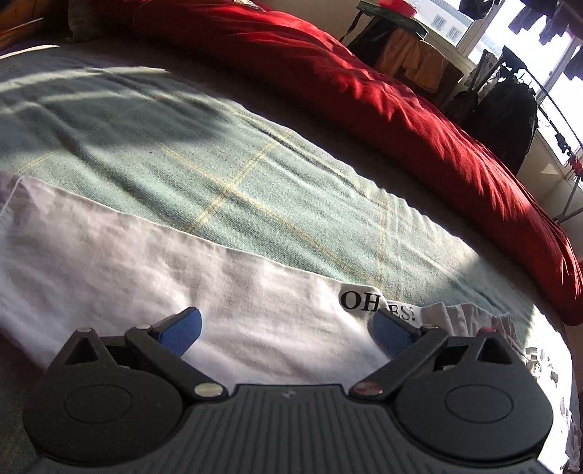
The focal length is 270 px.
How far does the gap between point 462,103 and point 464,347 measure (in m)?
1.87

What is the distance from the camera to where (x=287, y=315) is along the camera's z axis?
0.17 m

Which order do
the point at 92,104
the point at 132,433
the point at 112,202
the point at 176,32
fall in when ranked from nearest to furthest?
the point at 132,433
the point at 112,202
the point at 92,104
the point at 176,32

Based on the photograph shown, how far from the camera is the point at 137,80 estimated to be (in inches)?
11.41

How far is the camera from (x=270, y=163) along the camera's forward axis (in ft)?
0.92

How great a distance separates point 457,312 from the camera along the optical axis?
248 millimetres

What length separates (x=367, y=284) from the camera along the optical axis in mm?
232

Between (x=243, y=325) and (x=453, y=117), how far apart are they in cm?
185.1

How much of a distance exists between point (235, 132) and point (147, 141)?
10.7 centimetres

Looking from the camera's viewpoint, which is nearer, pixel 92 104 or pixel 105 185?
pixel 105 185

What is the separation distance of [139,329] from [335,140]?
1.282 ft

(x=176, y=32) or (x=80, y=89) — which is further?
(x=176, y=32)

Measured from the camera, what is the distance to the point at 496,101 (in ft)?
3.43

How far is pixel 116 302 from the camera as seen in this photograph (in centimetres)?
12.7

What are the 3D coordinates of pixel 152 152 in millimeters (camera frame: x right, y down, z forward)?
(-124, -85, 216)

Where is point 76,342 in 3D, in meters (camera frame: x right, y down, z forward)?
(-0.073, 0.033, 0.068)

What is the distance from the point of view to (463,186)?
410 mm

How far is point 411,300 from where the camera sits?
0.793ft

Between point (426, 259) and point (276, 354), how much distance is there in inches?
9.21

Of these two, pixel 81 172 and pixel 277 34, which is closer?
pixel 81 172

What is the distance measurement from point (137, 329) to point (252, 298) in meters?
0.09

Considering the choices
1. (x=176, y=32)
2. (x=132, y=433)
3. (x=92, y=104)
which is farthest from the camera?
(x=176, y=32)

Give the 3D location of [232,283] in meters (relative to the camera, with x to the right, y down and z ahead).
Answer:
(-0.036, 0.023, 0.171)
